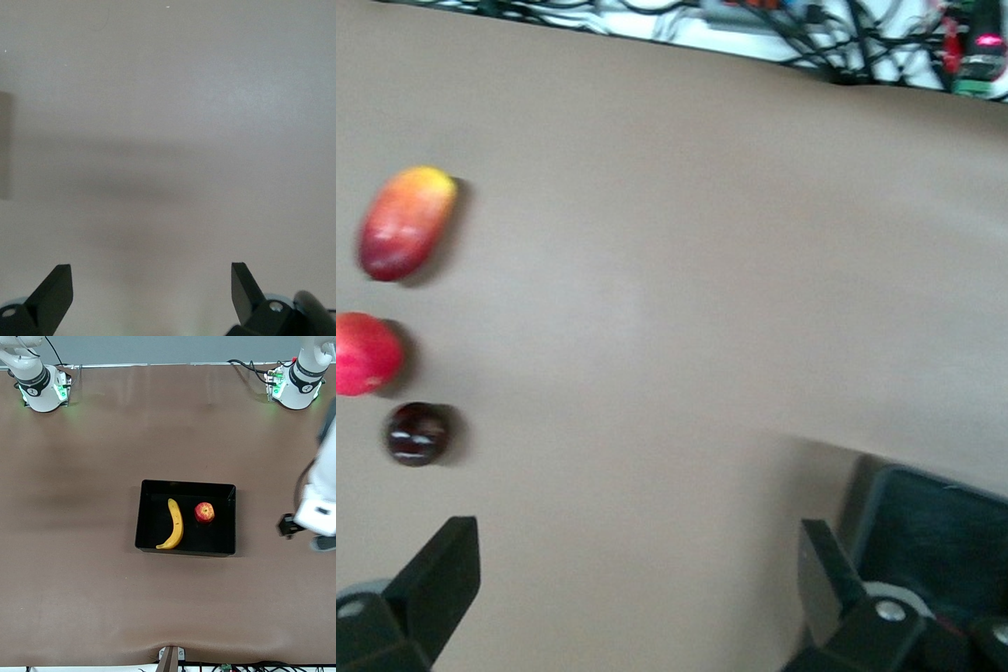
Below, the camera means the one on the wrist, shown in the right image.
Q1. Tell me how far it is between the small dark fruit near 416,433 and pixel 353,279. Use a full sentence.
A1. distance from the small dark fruit near 416,433 to pixel 353,279 is roughly 186 mm

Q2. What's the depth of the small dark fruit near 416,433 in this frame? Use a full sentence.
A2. In this image, the depth of the small dark fruit near 416,433 is roughly 491 mm.

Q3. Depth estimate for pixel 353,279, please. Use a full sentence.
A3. In camera coordinates, pixel 353,279 has a depth of 554 mm.

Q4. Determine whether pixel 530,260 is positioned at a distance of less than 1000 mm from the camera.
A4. Yes

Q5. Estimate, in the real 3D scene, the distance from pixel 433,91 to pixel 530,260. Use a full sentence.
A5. Taking depth into account, pixel 433,91 and pixel 530,260 are 203 mm apart.

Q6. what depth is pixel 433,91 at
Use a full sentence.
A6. Measured from the camera, pixel 433,91 is 548 mm away.

